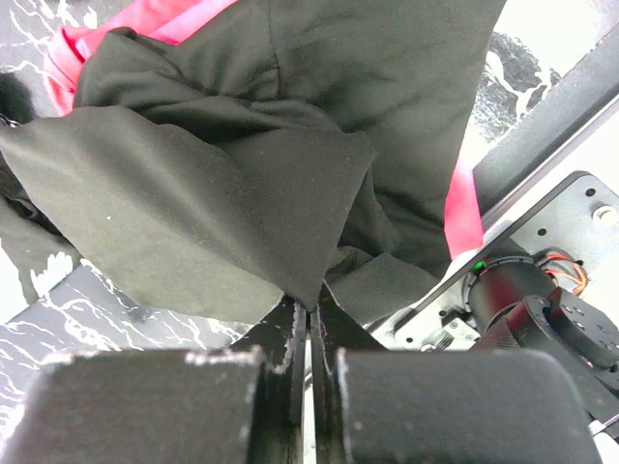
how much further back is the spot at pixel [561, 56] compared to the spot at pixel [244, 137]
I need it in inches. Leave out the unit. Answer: 1.6
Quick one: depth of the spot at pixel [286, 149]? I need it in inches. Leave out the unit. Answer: 7.2
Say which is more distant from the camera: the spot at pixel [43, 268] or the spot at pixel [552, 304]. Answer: spot at pixel [43, 268]
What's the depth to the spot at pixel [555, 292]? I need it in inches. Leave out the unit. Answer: 9.1
